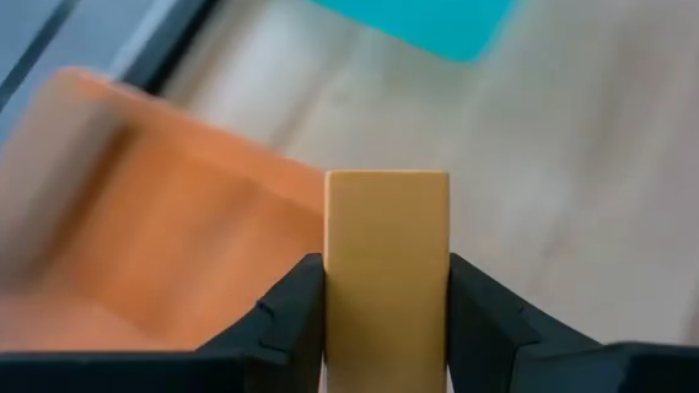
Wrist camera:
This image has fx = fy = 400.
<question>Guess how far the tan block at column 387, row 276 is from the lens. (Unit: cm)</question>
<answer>9.0 centimetres.</answer>
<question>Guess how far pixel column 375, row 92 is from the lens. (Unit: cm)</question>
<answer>23.9 centimetres.</answer>
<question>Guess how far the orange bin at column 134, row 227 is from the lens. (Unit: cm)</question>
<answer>24.0 centimetres.</answer>
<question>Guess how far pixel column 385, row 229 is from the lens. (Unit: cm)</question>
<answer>9.1 centimetres.</answer>
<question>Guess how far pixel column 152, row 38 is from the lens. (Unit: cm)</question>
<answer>25.1 centimetres.</answer>
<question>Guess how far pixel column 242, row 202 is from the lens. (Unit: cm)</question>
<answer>23.4 centimetres.</answer>
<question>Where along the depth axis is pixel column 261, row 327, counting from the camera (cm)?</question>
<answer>6.6 centimetres.</answer>
